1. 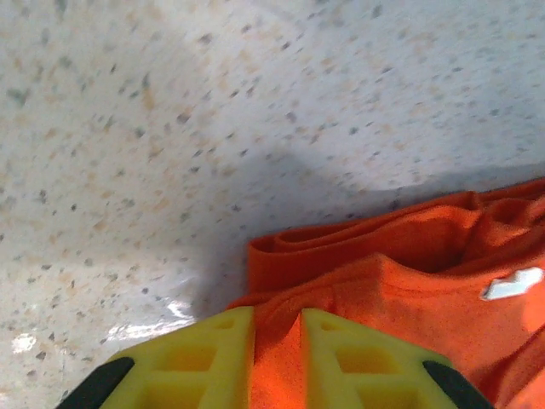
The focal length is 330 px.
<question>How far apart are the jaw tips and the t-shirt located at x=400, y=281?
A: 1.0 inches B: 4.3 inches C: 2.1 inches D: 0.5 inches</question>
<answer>C</answer>
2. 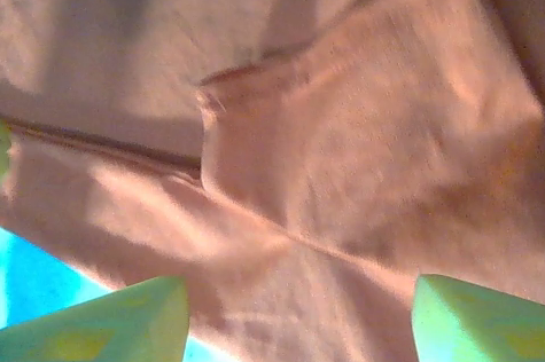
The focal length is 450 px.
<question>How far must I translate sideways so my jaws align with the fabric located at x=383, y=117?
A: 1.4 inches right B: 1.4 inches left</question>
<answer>A</answer>
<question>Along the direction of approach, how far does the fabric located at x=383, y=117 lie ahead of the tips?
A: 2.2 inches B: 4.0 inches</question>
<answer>B</answer>
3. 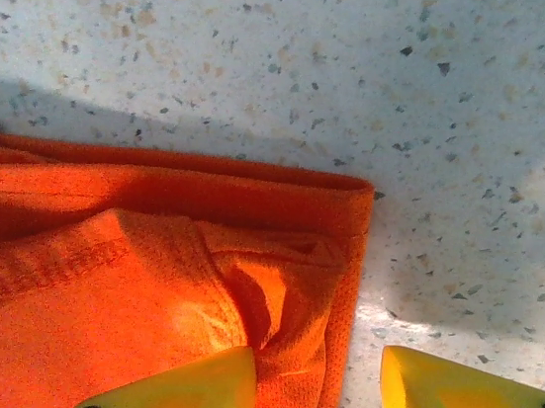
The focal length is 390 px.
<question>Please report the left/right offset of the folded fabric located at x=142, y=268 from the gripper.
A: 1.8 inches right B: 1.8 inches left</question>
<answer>B</answer>
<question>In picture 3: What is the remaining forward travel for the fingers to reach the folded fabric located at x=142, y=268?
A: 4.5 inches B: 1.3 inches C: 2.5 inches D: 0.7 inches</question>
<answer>D</answer>
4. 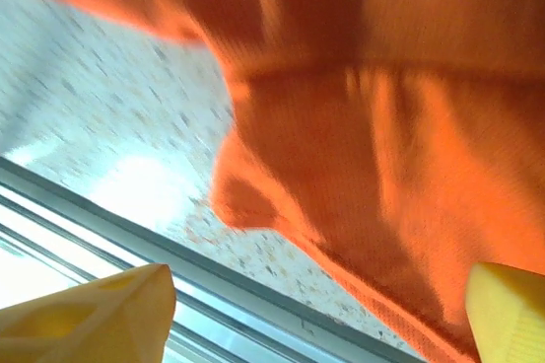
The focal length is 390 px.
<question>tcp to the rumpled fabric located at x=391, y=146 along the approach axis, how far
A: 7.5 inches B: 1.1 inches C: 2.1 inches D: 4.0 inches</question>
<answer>B</answer>
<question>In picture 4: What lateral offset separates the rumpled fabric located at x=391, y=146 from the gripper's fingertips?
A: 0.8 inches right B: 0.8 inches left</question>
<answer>A</answer>
